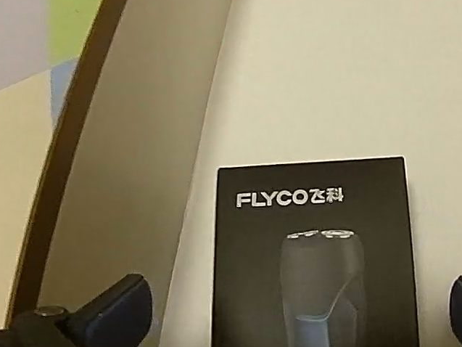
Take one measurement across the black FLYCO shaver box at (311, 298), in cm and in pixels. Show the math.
Physical span ~ 7.9 cm
Edges: (213, 300), (415, 296)
Span in pixels = sqrt((415 - 213)**2 + (300 - 296)**2) = 202 px
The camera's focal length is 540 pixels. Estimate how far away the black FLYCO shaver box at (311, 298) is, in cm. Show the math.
Distance = focal length * physical span / span in pixels = 540 * 7.9 / 202 = 21.1 cm
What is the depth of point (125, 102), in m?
0.199
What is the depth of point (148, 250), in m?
0.219
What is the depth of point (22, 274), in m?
0.145
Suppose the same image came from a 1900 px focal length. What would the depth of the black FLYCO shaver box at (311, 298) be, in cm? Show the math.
Distance = focal length * physical span / span in pixels = 1900 * 7.9 / 202 = 74.3 cm
